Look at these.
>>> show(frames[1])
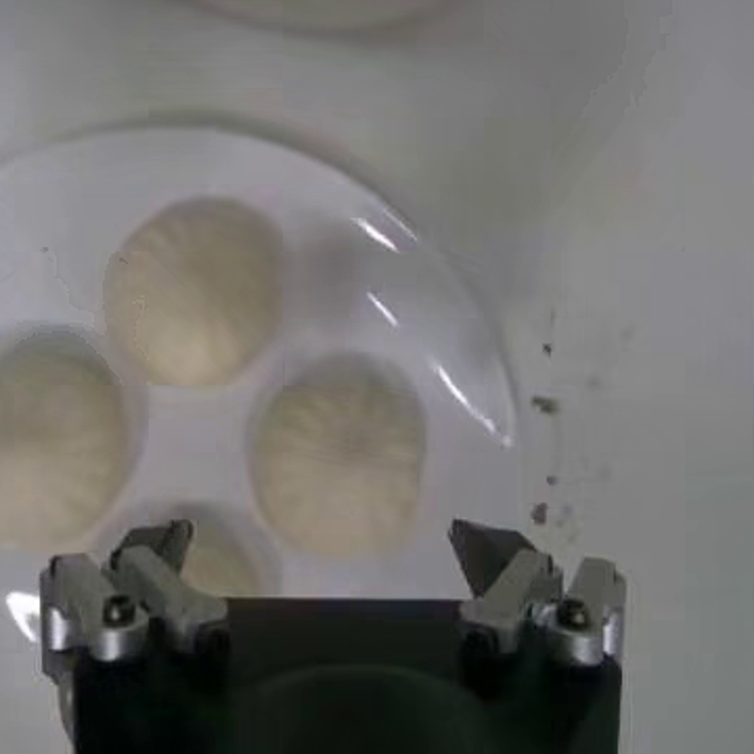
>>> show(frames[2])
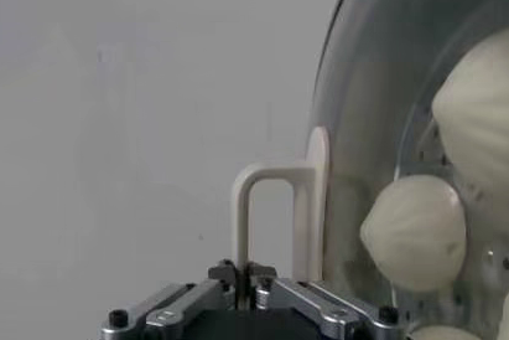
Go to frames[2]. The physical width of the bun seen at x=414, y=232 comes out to 66 millimetres.
